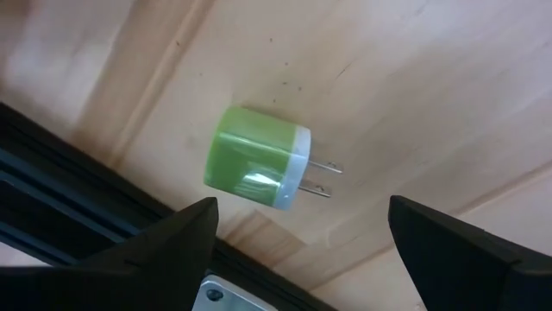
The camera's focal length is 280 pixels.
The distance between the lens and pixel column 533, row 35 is 9.1 cm.
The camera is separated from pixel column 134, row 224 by 13.6 cm.
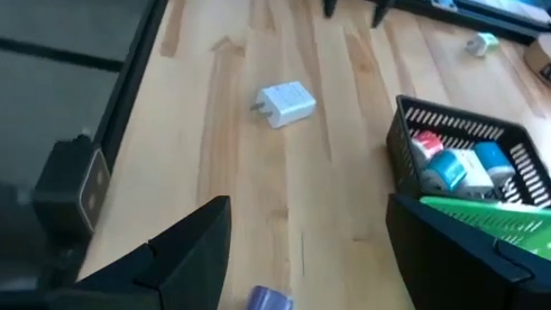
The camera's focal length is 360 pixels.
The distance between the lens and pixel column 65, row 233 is 23.5 cm.
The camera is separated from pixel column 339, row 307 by 26.6 cm.
